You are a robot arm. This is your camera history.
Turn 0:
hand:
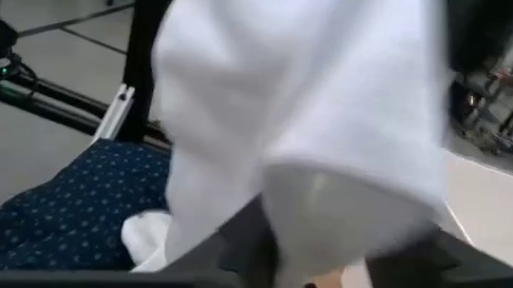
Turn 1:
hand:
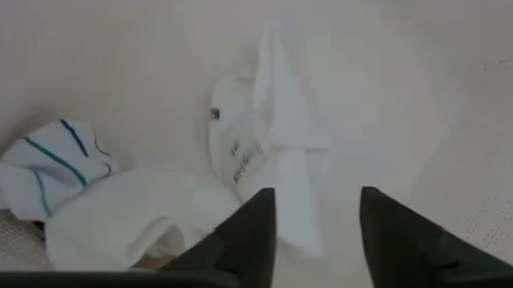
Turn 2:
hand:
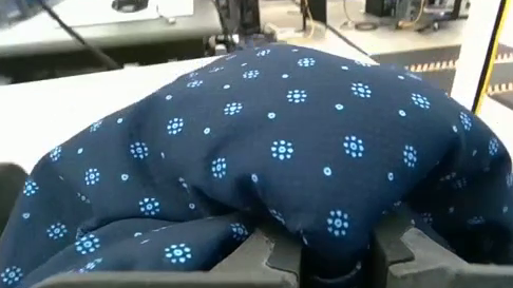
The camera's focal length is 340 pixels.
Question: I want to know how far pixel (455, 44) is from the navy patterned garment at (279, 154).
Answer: ~3855 mm

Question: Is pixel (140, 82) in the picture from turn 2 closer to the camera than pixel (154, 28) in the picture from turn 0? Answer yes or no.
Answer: yes

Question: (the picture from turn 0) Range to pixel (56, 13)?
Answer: ~3229 mm

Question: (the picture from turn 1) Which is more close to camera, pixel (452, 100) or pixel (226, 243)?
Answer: pixel (226, 243)

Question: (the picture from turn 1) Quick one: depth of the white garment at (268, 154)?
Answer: ~266 mm

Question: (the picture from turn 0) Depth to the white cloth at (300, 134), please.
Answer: ~64 mm

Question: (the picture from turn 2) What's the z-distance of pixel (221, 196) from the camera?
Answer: ~84 mm

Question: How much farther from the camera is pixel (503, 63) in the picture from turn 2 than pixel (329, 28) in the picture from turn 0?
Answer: 2778 mm

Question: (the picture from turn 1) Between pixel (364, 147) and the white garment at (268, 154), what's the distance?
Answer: ~88 mm

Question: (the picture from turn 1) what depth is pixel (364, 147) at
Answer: ~290 mm

